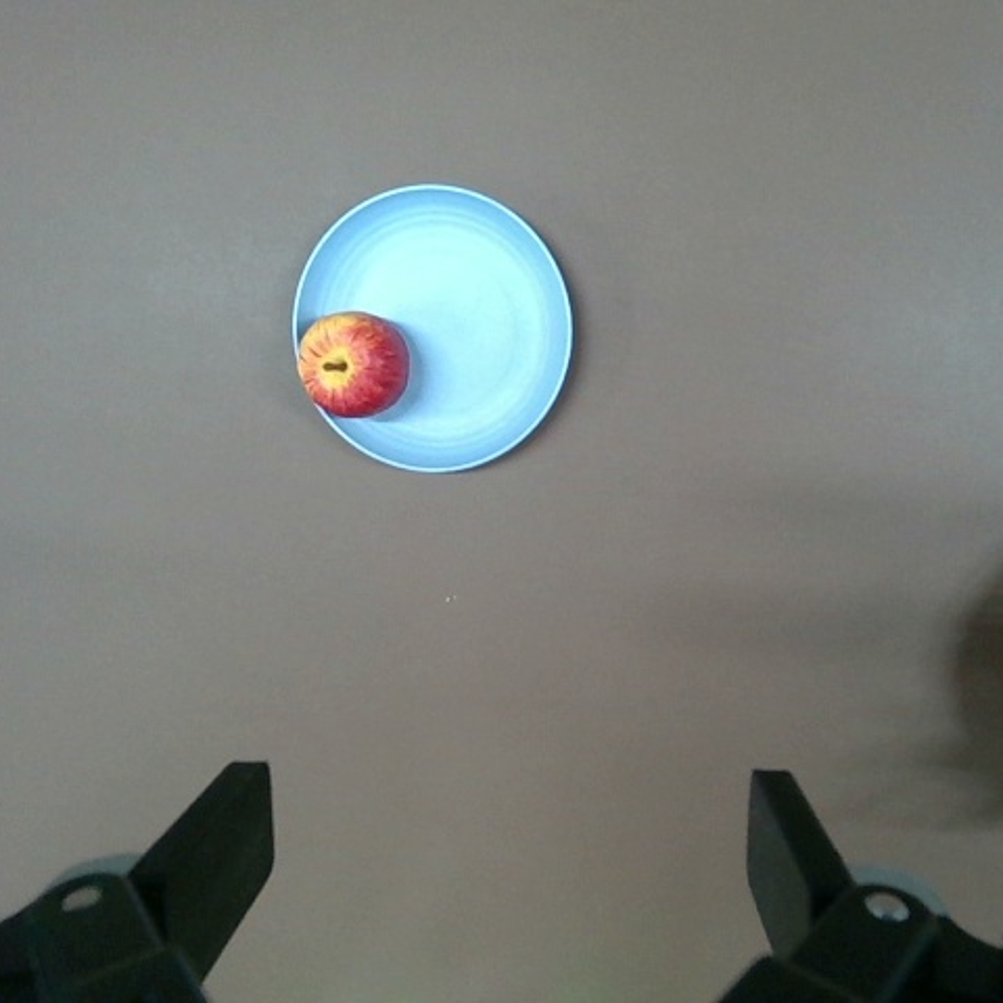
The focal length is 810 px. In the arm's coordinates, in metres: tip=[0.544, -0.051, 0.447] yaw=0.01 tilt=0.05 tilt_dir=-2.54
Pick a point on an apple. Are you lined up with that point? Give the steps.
Apple: at (352, 366)
Going straight down, the gripper lands at: (573, 523)
Offset right in the picture ≈ -0.145 m
Offset up in the picture ≈ 0.117 m
Picture right, in the arm's axes = (cos(yaw), sin(yaw)) = (cos(0.01), sin(0.01)) = (1.000, 0.010)
Picture up, in the arm's axes = (-sin(yaw), cos(yaw)) = (-0.010, 1.000)
Move = offset right · picture right + offset up · picture up = -0.145 · (1.000, 0.010) + 0.117 · (-0.010, 1.000) = (-0.146, 0.116) m
Target = tip + move = (0.544, -0.051) + (-0.146, 0.116) = (0.398, 0.065) m
Length of the move = √((-0.146)² + 0.116²) = 0.186 m
Lined up (within 0.02 m)? 0.186 ≥ 0.02, so no
